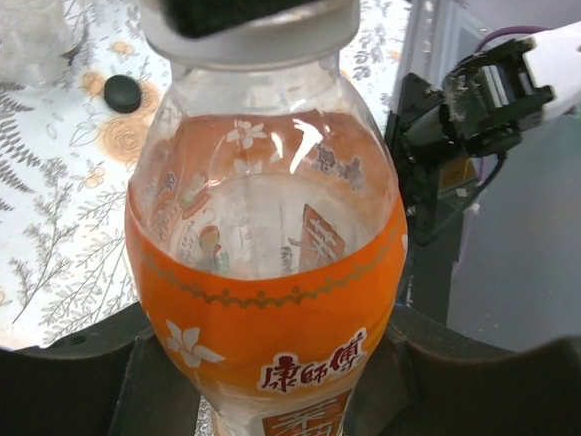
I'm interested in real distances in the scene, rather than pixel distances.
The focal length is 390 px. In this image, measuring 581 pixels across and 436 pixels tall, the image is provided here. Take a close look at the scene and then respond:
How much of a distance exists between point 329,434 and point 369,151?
77mm

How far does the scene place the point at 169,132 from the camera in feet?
0.232

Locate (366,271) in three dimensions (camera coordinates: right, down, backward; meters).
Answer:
(0.013, 0.009, -0.068)

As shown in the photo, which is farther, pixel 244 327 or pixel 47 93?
pixel 47 93

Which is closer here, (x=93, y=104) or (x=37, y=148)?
(x=37, y=148)

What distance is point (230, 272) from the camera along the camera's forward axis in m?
0.062

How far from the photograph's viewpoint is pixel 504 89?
0.327 metres

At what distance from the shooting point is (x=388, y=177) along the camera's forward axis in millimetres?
78

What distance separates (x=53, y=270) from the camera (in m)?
0.271

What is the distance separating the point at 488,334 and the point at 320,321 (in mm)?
449

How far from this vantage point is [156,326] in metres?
0.073

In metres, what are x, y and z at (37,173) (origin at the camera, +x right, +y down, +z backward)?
(-0.187, -0.033, -0.283)

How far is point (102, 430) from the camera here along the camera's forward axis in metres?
0.059

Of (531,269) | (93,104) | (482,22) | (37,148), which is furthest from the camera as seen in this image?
(482,22)

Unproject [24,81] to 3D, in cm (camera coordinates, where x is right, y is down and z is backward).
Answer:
(-20.2, -10.4, -29.0)

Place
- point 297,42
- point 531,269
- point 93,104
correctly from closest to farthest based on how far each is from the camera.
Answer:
point 297,42
point 93,104
point 531,269

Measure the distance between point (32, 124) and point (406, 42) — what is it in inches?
17.49

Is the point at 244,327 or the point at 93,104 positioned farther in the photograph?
the point at 93,104

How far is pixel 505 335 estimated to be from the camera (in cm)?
45.1

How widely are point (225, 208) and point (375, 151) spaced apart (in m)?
0.031

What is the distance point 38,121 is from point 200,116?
0.960 feet

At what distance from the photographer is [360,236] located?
0.067m
